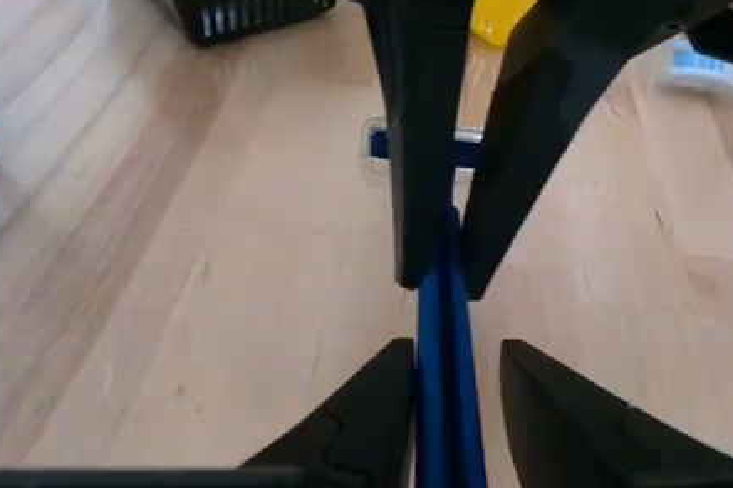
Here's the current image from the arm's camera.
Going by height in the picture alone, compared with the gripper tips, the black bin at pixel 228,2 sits higher.
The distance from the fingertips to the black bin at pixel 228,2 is 24.0 centimeters.
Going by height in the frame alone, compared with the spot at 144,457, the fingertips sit higher.
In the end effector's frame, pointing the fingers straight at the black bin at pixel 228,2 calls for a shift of 10.0 centimeters to the left and 9.0 centimeters up.
